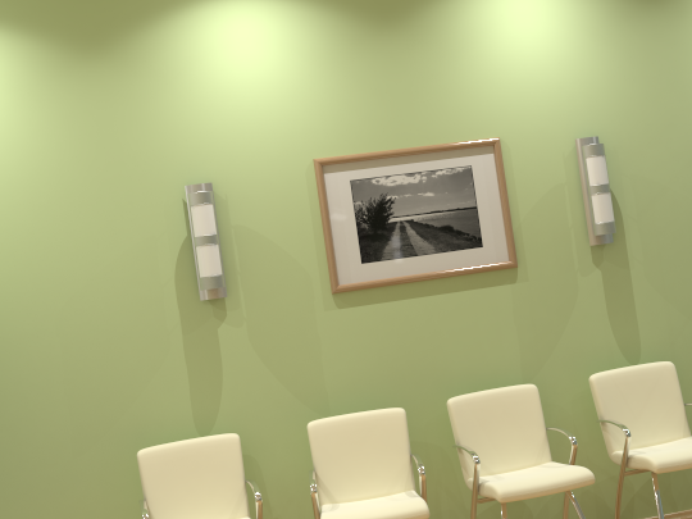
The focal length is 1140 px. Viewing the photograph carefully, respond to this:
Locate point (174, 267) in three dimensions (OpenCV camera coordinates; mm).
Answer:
(-850, 37, 5754)

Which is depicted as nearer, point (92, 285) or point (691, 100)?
point (92, 285)

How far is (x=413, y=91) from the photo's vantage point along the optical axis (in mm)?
5941

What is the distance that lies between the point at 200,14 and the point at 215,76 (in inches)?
12.7

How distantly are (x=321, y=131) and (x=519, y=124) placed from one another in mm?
1065

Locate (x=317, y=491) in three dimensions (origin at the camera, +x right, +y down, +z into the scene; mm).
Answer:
(-130, 1065, 5267)

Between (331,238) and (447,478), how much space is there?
138cm

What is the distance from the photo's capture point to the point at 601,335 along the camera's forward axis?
6031 mm

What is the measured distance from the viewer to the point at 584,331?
6021 millimetres

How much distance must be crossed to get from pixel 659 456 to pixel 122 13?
3417 mm

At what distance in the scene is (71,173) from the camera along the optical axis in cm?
570

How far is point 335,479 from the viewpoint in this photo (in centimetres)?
556

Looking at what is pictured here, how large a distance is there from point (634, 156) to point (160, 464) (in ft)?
9.68

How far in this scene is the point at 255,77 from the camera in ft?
19.1

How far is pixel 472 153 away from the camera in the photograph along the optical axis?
5968 mm

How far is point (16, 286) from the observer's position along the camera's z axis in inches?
223

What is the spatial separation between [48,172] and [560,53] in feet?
8.95

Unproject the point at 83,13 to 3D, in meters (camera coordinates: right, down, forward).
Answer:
(-1.30, -1.22, 5.74)

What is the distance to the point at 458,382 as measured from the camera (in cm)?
592

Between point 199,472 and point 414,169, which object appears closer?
point 199,472
